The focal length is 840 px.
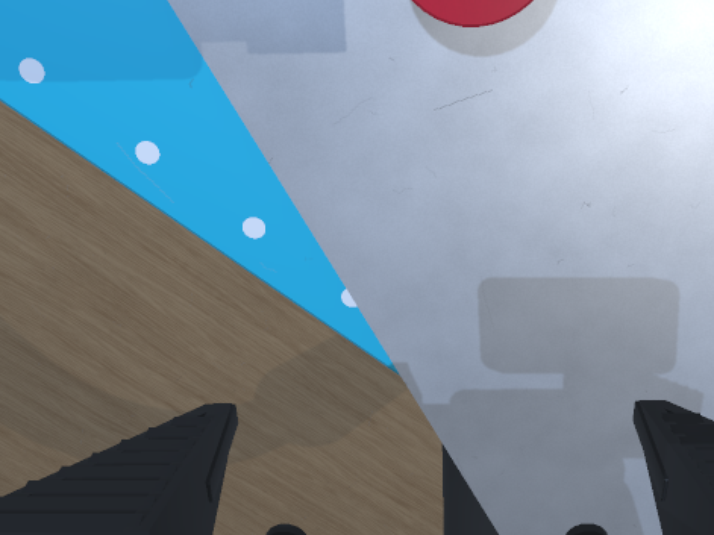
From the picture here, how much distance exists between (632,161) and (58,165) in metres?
0.842

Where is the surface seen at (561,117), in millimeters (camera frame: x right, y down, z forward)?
(74, -54, 301)

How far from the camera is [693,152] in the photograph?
0.994 feet

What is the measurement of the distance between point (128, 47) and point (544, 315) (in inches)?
7.44

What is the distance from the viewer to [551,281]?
1.088ft

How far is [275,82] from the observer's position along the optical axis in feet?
0.998

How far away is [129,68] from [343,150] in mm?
82

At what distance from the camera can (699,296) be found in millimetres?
329

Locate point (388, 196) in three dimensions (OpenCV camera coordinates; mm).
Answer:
(12, -27, 321)

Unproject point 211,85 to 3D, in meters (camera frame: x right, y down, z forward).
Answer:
(-0.053, -0.066, 0.308)

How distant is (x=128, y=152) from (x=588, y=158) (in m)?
0.173

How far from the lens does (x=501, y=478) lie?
14.93 inches

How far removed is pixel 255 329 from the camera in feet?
3.591

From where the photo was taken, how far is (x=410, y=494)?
1203 millimetres

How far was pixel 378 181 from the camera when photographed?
31.8 centimetres

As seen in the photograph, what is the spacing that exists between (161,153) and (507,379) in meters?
0.168

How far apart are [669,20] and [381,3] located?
0.098 meters

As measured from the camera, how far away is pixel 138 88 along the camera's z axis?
1.021ft
